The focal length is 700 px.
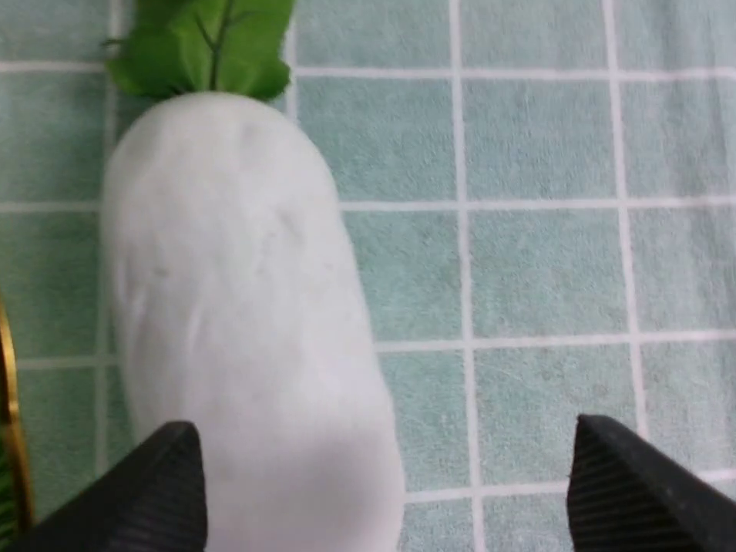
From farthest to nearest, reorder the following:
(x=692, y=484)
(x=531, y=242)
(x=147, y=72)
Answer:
(x=531, y=242) → (x=147, y=72) → (x=692, y=484)

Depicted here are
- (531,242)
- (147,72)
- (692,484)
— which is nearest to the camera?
(692,484)

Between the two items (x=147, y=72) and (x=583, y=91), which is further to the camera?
(x=583, y=91)

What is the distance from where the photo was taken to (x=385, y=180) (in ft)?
0.635

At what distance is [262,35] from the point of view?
0.562ft

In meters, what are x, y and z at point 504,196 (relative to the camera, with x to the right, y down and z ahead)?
(0.038, -0.022, 0.197)

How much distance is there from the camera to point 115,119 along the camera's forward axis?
0.185 m

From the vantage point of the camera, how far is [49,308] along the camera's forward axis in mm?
175

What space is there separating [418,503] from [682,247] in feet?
0.342

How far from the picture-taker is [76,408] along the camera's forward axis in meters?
0.172

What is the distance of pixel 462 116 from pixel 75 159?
105mm

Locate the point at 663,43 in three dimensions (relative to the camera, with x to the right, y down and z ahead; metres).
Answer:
(0.089, -0.070, 0.213)

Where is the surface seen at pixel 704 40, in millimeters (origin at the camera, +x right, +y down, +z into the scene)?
(102, -71, 215)

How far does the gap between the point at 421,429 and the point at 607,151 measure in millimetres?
97

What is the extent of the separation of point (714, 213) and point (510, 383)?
0.080 m

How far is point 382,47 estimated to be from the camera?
0.658ft

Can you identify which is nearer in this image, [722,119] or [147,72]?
[147,72]

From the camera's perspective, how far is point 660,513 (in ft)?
0.283

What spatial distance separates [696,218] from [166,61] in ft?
0.496

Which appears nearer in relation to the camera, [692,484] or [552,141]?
[692,484]

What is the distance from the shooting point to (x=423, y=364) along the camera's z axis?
18.6 centimetres

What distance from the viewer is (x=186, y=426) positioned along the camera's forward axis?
111 mm

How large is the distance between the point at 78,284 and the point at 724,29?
0.661ft
